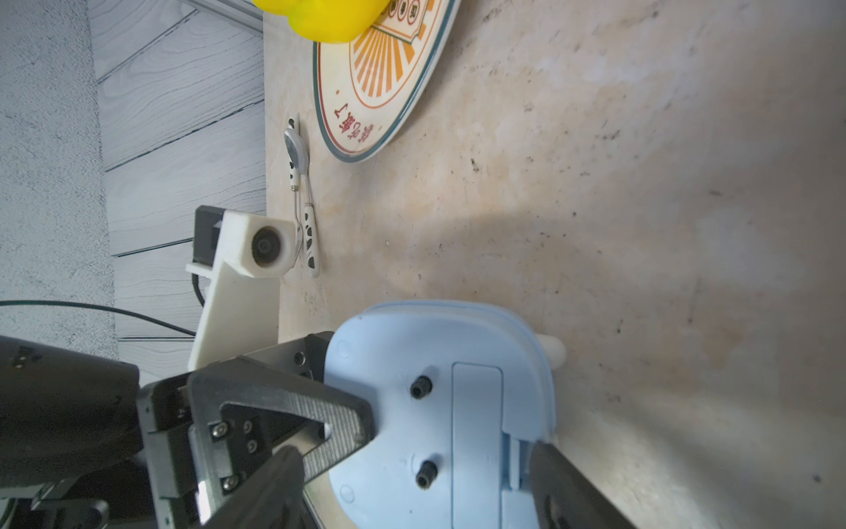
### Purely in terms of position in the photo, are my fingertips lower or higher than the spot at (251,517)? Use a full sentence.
The fingertips are higher in the photo.

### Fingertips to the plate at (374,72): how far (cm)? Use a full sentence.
From the end effector fingertips to the plate it is 22.2 centimetres.

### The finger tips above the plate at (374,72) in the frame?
No.

